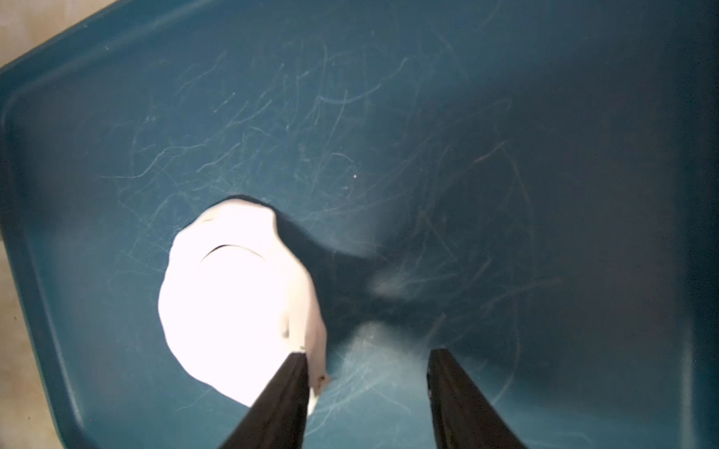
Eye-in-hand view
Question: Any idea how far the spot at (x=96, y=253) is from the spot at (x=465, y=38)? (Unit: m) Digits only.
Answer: 0.231

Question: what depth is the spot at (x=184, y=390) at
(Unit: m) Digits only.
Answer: 0.167

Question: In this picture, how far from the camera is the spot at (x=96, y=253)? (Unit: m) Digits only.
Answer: 0.175

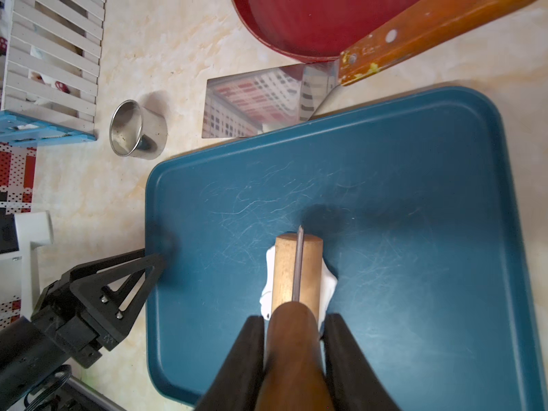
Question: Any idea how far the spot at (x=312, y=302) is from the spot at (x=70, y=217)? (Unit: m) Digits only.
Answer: 0.465

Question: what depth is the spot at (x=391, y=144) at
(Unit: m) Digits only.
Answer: 0.186

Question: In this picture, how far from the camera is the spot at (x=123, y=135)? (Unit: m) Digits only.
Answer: 0.345

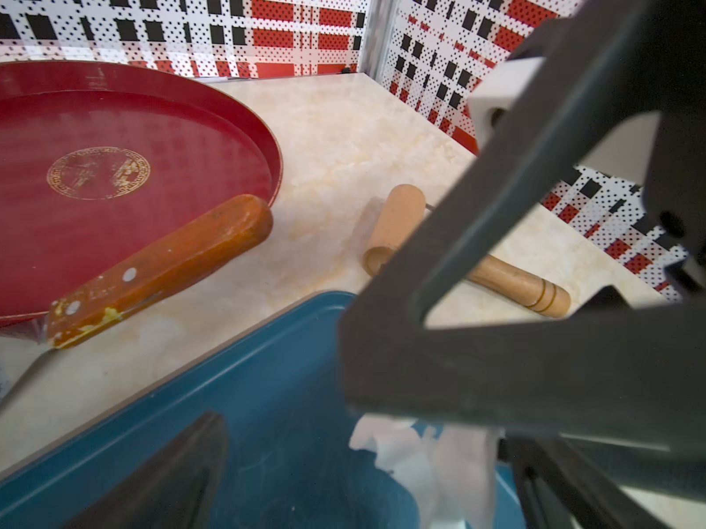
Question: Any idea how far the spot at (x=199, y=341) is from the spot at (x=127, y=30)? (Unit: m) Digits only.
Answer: 0.410

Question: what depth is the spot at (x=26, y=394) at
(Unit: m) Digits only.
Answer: 0.162

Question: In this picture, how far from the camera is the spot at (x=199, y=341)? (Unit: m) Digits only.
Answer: 0.196

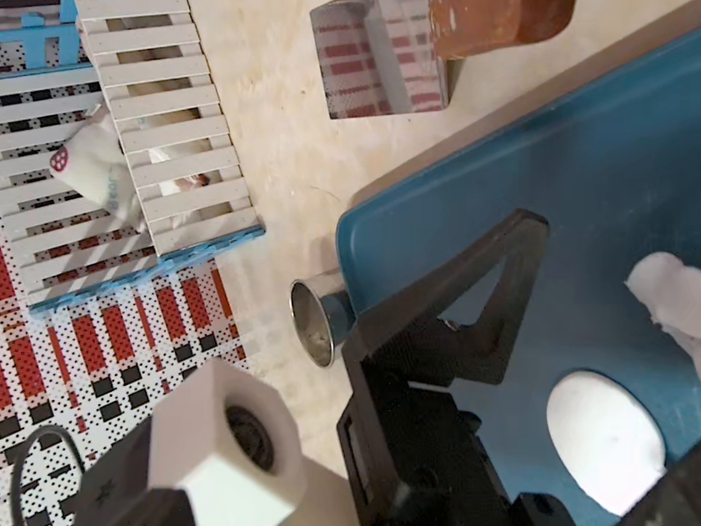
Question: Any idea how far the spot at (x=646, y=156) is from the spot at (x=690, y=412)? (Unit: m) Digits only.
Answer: 0.097

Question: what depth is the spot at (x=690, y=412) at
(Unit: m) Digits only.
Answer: 0.212

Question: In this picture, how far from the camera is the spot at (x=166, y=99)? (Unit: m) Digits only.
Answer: 0.574

